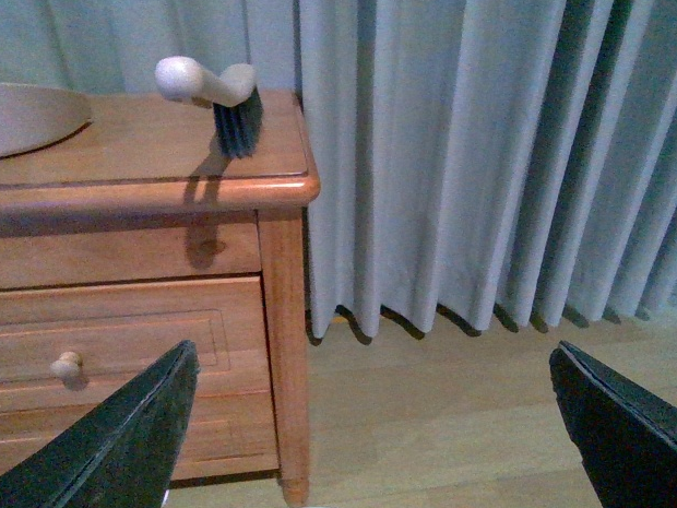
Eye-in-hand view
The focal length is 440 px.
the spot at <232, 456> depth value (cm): 52.4
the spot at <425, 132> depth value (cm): 77.6
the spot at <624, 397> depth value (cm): 7.9
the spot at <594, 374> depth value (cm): 8.7
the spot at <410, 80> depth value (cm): 72.7
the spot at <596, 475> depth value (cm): 8.6
